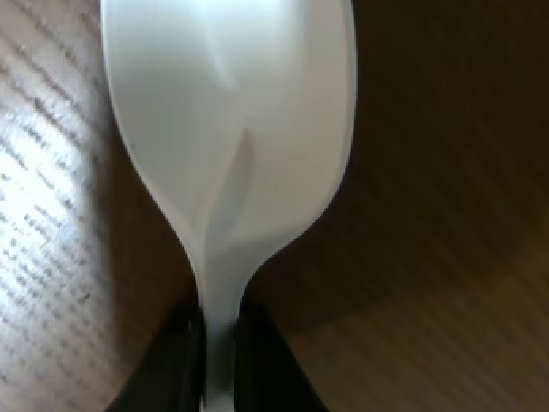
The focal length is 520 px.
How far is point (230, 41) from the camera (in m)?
0.078
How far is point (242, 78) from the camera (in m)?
0.080
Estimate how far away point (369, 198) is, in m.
0.089
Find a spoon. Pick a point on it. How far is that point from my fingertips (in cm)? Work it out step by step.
Where the fingertips would meet: at (208, 328), depth: about 9.5 cm
Spoon: at (228, 10), depth: about 7.6 cm
Forward = object depth - fingertip depth = 7.6 - 9.5 = -1.9 cm
Right of the fingertips: about 0.3 cm
Down from the fingertips: about -5.4 cm
Total distance = sqrt(forward^2 + right^2 + down^2) = sqrt((-1.9)^2 + 0.3^2 + (-5.4)^2) = 5.7 cm
